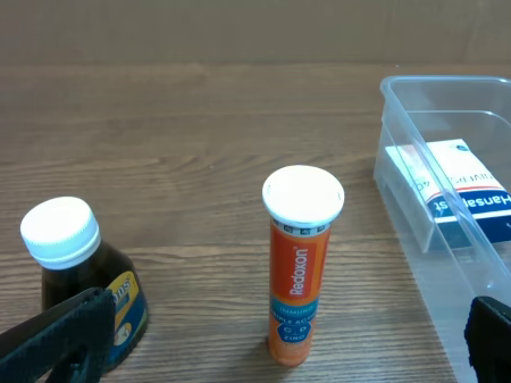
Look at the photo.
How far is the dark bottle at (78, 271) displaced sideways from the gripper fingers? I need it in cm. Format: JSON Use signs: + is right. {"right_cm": -10.1}
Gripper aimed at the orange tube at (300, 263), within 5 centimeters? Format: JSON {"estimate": true}
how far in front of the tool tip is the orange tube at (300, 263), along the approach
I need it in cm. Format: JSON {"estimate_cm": 5.2}
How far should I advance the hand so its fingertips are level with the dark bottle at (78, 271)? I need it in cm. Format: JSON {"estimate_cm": 6.8}
